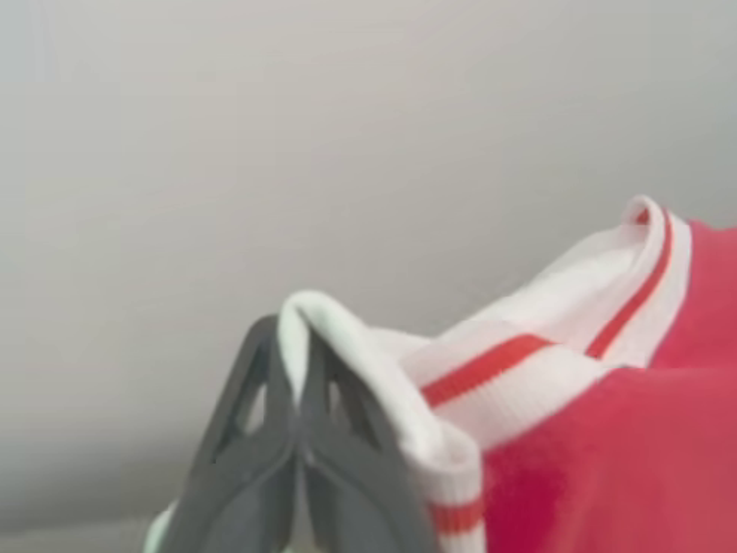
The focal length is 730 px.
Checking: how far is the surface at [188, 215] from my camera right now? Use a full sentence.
The distance between the lens and the surface at [188, 215] is 37.6 cm.
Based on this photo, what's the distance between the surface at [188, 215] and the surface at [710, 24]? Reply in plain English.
Straight-line distance, the surface at [188, 215] to the surface at [710, 24]: 35.8 cm.
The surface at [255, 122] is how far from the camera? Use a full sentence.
The estimated depth of the surface at [255, 122] from the camera is 36.4 cm.
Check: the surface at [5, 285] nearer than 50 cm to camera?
yes
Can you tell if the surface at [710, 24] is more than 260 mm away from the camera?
yes
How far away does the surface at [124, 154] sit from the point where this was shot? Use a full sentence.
Seen from the camera, the surface at [124, 154] lies at a depth of 33.9 cm.
